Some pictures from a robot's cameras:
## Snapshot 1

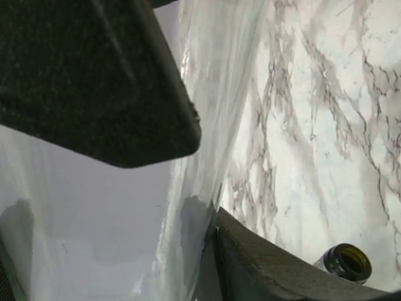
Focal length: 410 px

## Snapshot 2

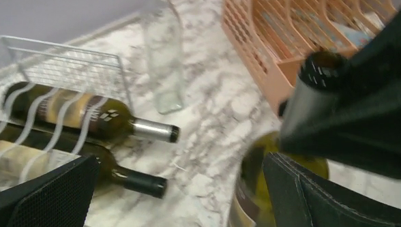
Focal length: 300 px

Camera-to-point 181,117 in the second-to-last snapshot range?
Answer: 2 inches
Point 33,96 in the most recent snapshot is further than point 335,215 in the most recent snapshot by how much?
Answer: 15 inches
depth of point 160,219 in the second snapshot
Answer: 17 inches
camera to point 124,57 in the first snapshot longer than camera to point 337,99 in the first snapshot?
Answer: no
